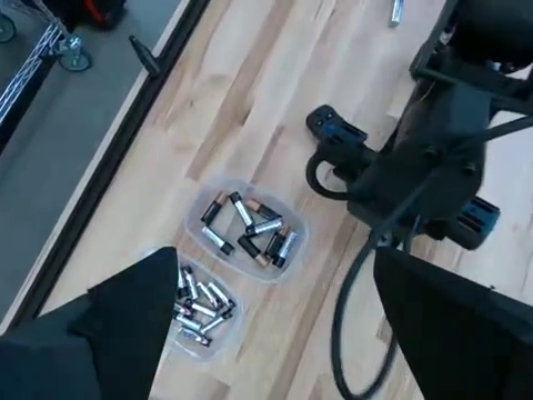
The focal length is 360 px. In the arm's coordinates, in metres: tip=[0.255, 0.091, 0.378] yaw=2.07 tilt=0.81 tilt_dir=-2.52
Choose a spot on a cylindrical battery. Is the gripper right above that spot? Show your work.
Cylindrical battery: at (255, 253)
Going straight down, the gripper lands at: (294, 350)
Error right in the picture ≈ -0.045 m
Error up in the picture ≈ 0.119 m
Picture right, in the arm's axes = (cos(yaw), sin(yaw)) = (cos(2.07), sin(2.07)) = (-0.479, 0.878)
Picture up, in the arm's axes = (-sin(yaw), cos(yaw)) = (-0.878, -0.479)
Move = error right × picture right + error up × picture up = -0.045 × (-0.479, 0.878) + 0.119 × (-0.878, -0.479) = (-0.083, -0.097) m
New position = tip + move = (0.255, 0.091) + (-0.083, -0.097) = (0.172, -0.006) m
Distance to move = √((-0.083)² + (-0.097)²) = 0.128 m
Lined up (within 0.02 m)? 0.128 ≥ 0.02, so no
